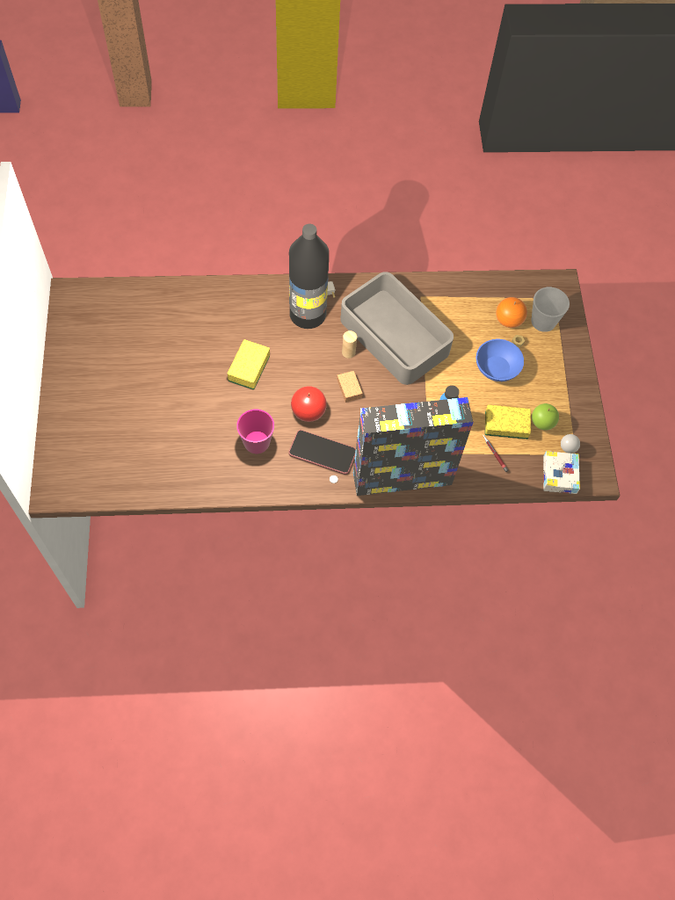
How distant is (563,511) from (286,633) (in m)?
0.868

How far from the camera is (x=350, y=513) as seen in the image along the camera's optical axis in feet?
9.258

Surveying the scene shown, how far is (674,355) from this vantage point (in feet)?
10.180

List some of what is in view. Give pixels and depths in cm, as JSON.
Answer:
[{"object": "bottle", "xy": [308, 279], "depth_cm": 217.0}, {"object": "cylinder", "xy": [349, 344], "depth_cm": 225.8}]

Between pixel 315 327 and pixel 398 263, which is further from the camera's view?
pixel 398 263

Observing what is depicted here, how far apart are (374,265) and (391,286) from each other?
873mm

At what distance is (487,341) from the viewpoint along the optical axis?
2.302 m

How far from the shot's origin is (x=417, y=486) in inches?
84.91

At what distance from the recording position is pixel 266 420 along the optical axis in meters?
2.168

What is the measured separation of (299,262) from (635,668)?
4.660 ft

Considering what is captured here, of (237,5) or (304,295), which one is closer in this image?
(304,295)

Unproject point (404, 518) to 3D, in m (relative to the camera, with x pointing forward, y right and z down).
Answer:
(2.822, 0.191, 0.194)

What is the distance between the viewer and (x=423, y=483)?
2.149m

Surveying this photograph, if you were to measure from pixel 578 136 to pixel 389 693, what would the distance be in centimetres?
200.8

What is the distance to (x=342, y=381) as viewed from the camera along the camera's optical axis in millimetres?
2258

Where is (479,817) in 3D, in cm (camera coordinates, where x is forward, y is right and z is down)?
(246.9, 35.3, 91.6)

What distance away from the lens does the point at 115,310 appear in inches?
92.43

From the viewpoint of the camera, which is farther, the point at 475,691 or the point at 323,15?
the point at 323,15
